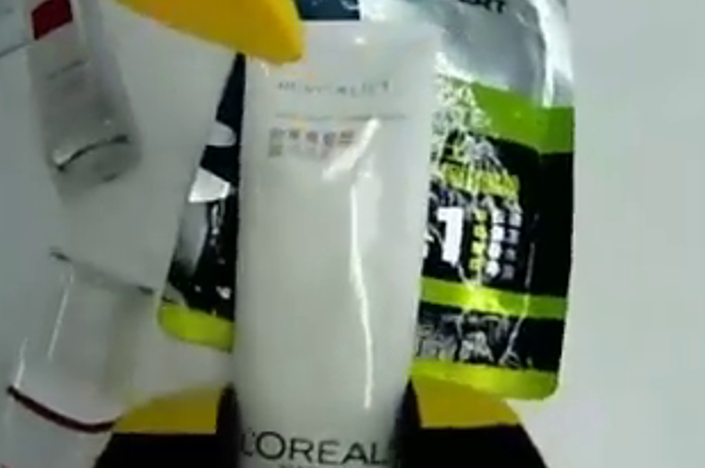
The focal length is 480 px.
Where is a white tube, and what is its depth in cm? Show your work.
Location: (337, 121)
Edges: (238, 336), (413, 347)
Span in pixels = √((413 - 238)² + (347 - 336)²) = 175 px
Actual span ≈ 4.0 cm
Distance = focal length × actual span / span in pixels = 480 × 4.0 / 175 = 11.0 cm
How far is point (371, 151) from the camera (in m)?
0.118
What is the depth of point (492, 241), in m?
0.134
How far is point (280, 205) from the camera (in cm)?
11.5
